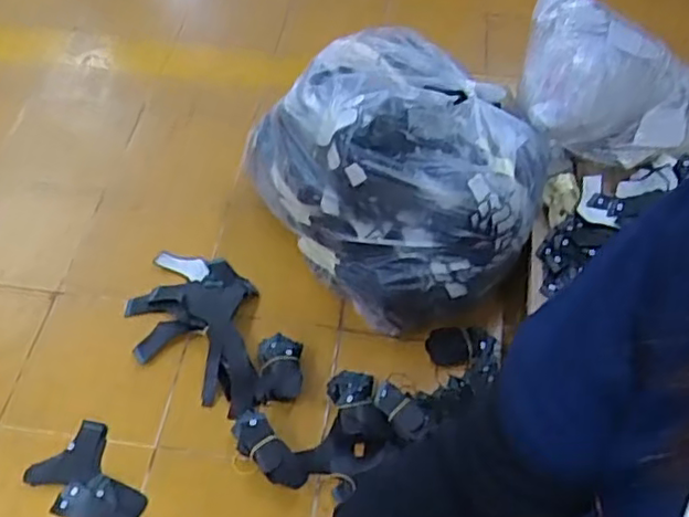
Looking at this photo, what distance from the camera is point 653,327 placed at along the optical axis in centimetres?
26.8

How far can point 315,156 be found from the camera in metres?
0.855

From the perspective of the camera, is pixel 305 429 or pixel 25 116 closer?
pixel 305 429

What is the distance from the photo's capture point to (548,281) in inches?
34.76

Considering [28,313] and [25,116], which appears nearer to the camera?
[28,313]

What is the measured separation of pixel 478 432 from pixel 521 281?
1.946 feet

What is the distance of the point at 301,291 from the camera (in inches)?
38.69

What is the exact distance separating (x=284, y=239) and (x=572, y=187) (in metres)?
0.401

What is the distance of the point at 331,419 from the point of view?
0.864 metres

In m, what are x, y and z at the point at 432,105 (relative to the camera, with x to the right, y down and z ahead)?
(0.107, -0.187, 0.858)

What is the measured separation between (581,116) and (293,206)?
398mm

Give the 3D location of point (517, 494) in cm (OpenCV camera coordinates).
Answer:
(8.9, 12.2, 36.3)

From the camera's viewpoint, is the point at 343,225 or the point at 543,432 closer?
the point at 543,432

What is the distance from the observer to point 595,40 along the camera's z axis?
938 millimetres

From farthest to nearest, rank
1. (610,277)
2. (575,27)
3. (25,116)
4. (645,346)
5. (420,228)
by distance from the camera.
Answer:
(25,116), (575,27), (420,228), (610,277), (645,346)

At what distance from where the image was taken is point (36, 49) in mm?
1392

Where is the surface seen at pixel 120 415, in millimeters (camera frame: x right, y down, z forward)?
(-277, 195, 871)

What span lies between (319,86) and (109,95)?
61.9 centimetres

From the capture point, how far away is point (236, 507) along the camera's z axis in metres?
0.801

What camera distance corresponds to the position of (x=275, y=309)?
96.4 cm

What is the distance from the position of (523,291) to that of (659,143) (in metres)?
0.264

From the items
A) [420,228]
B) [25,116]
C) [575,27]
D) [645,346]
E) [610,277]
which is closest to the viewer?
[645,346]

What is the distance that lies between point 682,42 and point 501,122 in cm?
75.2
